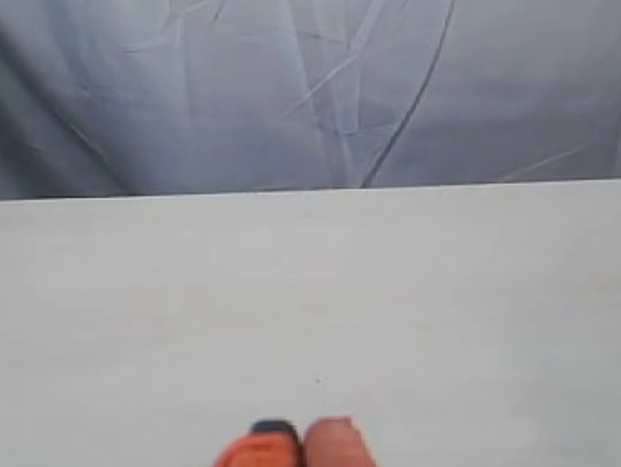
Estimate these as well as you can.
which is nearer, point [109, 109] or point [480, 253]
point [480, 253]
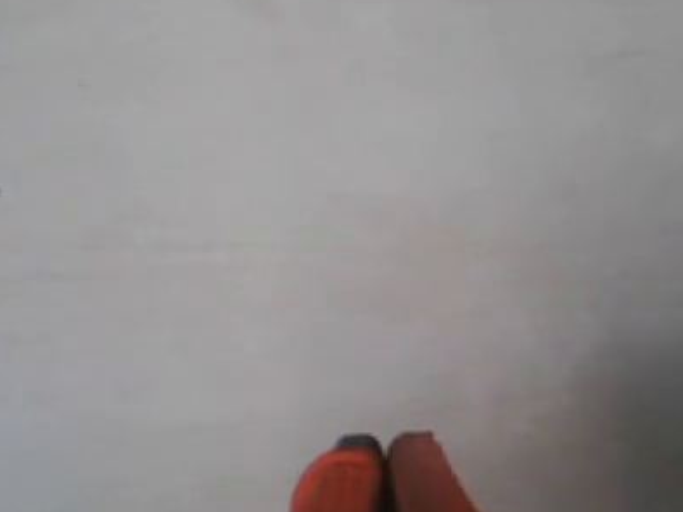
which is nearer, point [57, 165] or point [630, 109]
point [57, 165]
